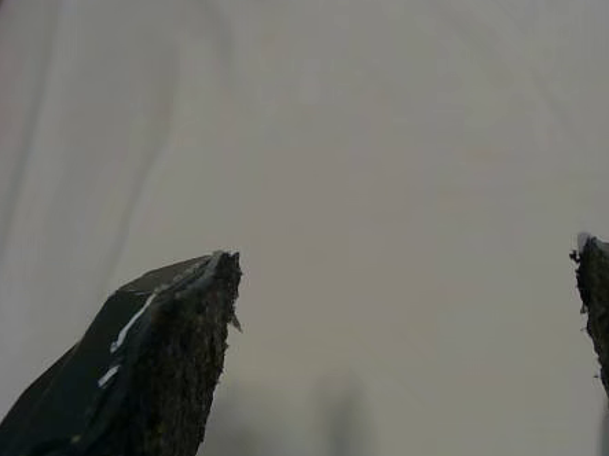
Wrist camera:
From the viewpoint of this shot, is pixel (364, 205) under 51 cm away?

yes

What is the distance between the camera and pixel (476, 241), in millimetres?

364 mm

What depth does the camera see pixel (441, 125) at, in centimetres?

41.8 cm

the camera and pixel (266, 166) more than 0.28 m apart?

yes

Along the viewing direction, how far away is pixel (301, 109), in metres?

0.447 m

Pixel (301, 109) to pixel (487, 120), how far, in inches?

5.7 in

